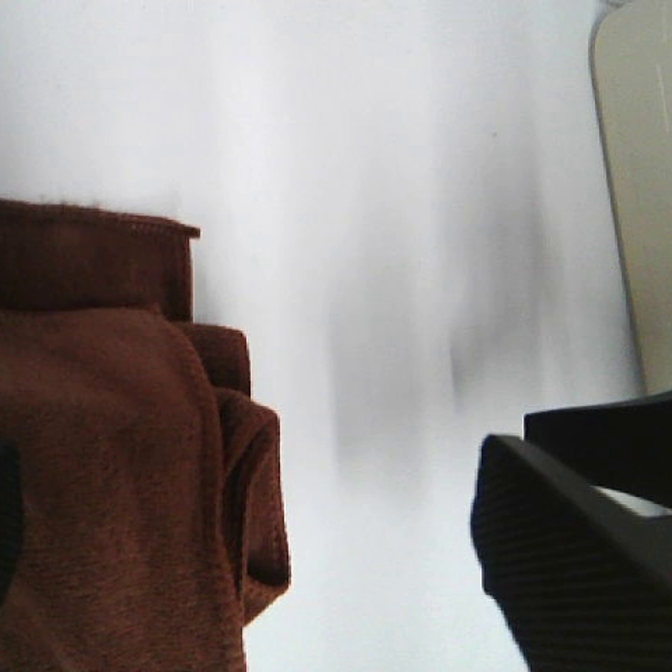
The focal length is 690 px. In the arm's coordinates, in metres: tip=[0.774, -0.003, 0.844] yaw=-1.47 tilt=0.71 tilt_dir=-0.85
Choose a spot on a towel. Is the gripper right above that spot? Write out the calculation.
Towel: at (56, 422)
Where the gripper would land: (101, 438)
Gap right in the image ≈ -0.011 m
Gap up in the image ≈ 0.005 m
Image right, in the arm's axes = (cos(yaw), sin(yaw)) = (cos(-1.47), sin(-1.47)) = (0.101, -0.995)
Image up, in the arm's axes = (-sin(yaw), cos(yaw)) = (0.995, 0.101)
Move = gap right × image right + gap up × image up = -0.011 × (0.101, -0.995) + 0.005 × (0.995, 0.101) = (0.004, 0.011) m
Target = tip + move = (0.774, -0.003) + (0.004, 0.011) = (0.778, 0.008) m
Length of the move = √(0.004² + 0.011²) = 0.012 m
Lined up (within 0.02 m)? 0.012 < 0.02, so yes
